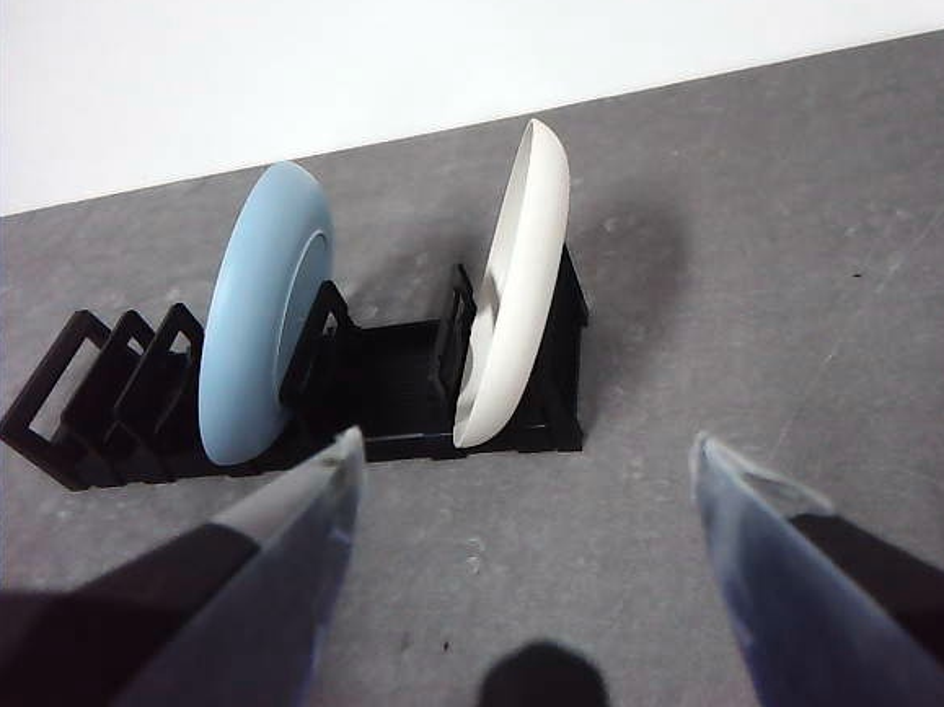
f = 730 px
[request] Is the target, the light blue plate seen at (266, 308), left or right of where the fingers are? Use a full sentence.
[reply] Measured against the claw, the light blue plate seen at (266, 308) lies left.
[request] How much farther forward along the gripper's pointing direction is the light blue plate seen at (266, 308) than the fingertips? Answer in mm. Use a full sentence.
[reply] Along where the gripper points, the separation between its tips and the light blue plate seen at (266, 308) is 263 mm.
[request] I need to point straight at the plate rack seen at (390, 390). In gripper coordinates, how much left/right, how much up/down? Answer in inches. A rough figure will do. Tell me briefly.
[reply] You'd move 4 in left and 7 in down.
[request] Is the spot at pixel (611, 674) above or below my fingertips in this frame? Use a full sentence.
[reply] The spot at pixel (611, 674) appears below the fingertips in the frame.
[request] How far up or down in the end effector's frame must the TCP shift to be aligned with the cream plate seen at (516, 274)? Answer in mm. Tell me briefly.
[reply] Move 37 mm down.
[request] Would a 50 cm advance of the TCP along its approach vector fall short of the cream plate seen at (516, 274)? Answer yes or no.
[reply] no
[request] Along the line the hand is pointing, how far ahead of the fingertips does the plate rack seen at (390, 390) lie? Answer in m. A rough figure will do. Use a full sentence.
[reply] Along where the gripper points, the separation between its tips and the plate rack seen at (390, 390) is 0.37 m.
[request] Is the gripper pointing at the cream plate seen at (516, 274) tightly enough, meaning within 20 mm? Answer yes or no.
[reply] no
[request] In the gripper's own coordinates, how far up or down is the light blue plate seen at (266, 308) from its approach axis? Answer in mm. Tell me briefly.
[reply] The gripper should go 71 mm down.
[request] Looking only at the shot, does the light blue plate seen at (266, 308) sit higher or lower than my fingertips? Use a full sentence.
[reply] In the shot, the light blue plate seen at (266, 308) appears higher than the fingertips.
